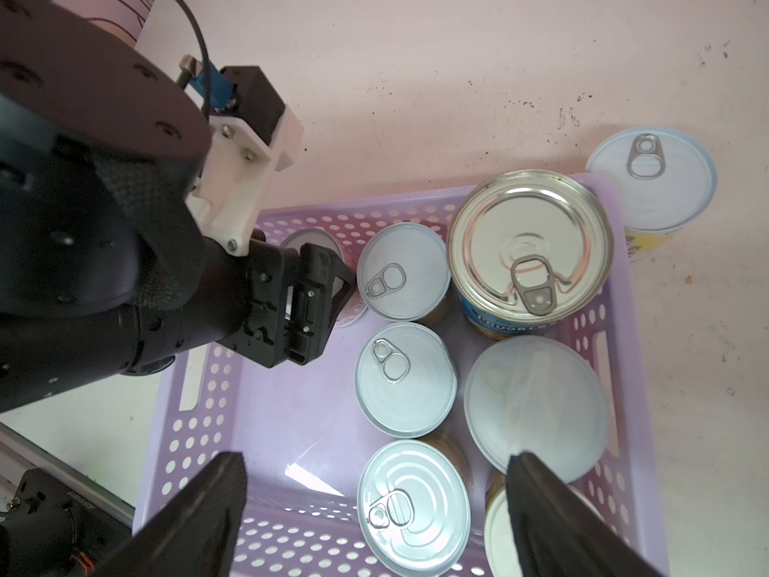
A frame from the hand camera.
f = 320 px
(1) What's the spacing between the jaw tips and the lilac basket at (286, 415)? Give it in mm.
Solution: 253 mm
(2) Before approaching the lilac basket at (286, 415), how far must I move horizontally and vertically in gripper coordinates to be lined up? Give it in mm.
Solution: 96 mm left, 161 mm down
